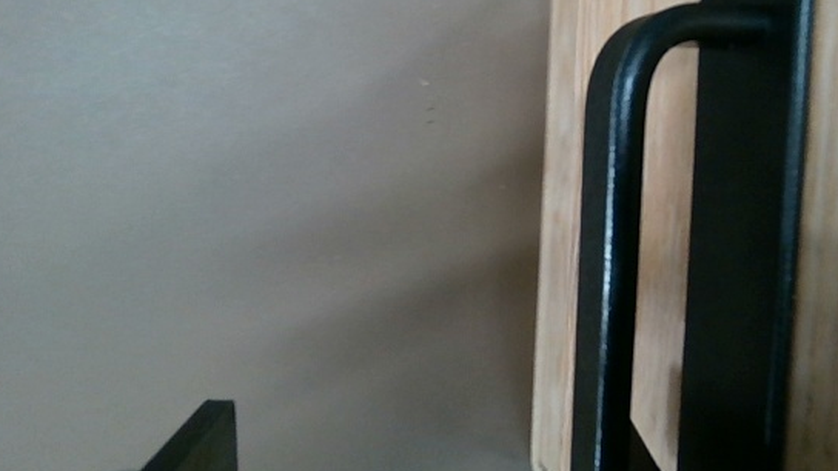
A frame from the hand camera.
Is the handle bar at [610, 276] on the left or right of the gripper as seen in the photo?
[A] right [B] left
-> A
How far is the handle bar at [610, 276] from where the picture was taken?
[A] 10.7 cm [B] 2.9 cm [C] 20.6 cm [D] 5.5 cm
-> A
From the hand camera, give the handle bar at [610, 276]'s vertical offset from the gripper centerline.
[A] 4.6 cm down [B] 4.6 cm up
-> B
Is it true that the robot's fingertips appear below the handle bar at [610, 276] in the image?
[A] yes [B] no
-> A
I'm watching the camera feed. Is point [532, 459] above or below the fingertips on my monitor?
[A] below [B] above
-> A
